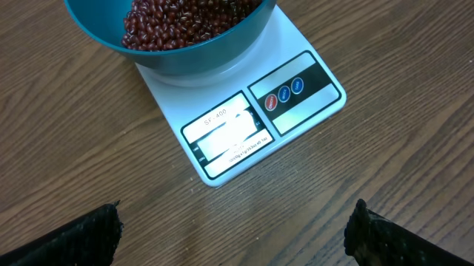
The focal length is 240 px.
From where this photo was taken, how far away is the scale at column 244, row 126?
Answer: 0.216 meters
Give the horizontal offset in the image from the fingertips to the scale at column 244, row 126.
Answer: right by 0.006 meters
